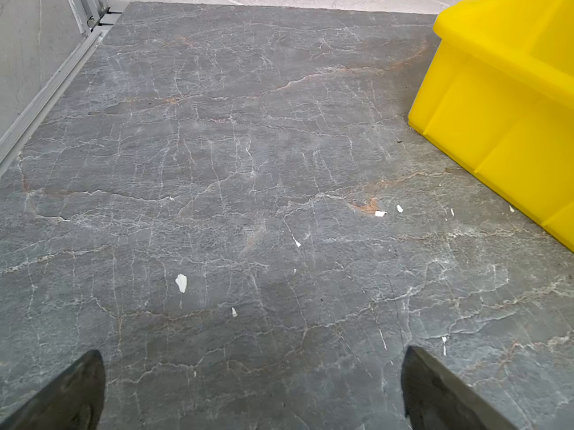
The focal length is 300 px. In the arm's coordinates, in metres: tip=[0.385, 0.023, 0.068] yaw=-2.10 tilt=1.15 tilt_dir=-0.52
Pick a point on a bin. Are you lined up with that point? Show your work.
Bin: at (549, 98)
Where the gripper would land if lowered straight down: (253, 405)
Error right in the image: about 0.155 m
Error up in the image: about 0.117 m
Image right, in the arm's axes = (cos(yaw), sin(yaw)) = (cos(-2.10), sin(-2.10)) = (-0.505, -0.863)
Image up, in the arm's axes = (-sin(yaw), cos(yaw)) = (0.863, -0.505)
Move = error right * image right + error up * image up = 0.155 * (-0.505, -0.863) + 0.117 * (0.863, -0.505) = (0.023, -0.193) m
Target = tip + move = (0.385, 0.023) + (0.023, -0.193) = (0.408, -0.170) m
Distance to move = sqrt(0.023^2 + (-0.193)^2) = 0.194 m
Lined up (within 0.02 m)? 0.194 >= 0.02, so no
